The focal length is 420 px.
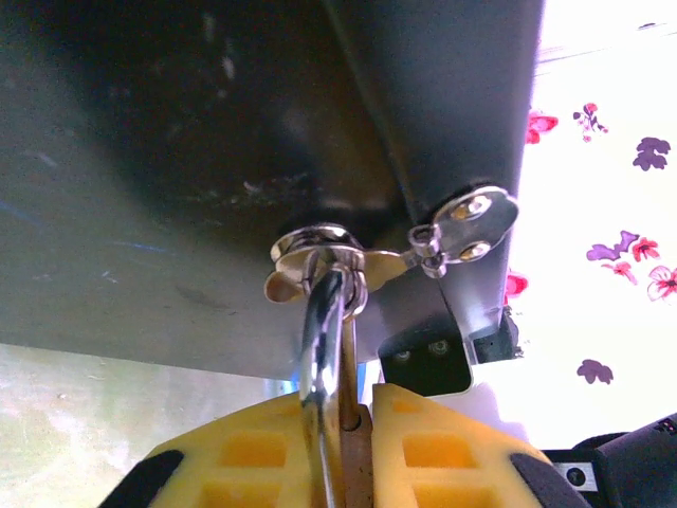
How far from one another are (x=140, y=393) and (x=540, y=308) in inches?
22.91

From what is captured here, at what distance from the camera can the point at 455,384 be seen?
0.577 feet

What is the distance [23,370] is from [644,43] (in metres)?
0.86

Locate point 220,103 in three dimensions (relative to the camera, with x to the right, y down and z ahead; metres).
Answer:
(-0.013, -0.017, 0.047)

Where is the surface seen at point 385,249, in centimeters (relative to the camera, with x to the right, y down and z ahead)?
(0.9, -0.1, 7.7)

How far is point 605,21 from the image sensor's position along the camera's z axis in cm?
62.8

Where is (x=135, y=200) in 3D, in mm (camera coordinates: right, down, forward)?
(-30, -8, 61)

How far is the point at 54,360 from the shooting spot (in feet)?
0.39

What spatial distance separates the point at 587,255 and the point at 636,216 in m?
0.09

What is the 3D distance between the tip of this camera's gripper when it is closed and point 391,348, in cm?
8.4

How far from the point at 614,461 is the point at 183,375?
0.20 meters

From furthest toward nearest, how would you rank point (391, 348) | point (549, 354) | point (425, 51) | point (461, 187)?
1. point (549, 354)
2. point (391, 348)
3. point (461, 187)
4. point (425, 51)

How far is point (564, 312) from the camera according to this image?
0.59 m

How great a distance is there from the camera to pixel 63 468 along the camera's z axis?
117 mm

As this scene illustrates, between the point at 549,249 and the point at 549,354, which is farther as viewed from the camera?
the point at 549,249

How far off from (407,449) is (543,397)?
0.59m

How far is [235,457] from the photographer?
0.07m

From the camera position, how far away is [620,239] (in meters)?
0.59

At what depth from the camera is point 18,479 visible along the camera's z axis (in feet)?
0.35

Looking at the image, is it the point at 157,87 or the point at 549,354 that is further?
the point at 549,354

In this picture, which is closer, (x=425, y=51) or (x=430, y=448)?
(x=425, y=51)

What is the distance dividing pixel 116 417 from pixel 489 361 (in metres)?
0.14

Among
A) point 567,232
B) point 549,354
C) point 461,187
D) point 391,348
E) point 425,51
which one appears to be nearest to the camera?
point 425,51

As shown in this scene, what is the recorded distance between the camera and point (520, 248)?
0.63 m

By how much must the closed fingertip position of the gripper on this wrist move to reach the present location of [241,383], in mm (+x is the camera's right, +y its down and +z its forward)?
(-50, 35, 113)

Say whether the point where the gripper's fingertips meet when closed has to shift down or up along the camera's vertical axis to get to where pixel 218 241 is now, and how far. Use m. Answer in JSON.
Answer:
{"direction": "up", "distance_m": 0.032}

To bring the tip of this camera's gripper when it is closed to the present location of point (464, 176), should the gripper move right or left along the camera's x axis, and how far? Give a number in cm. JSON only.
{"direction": "right", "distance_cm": 1.8}
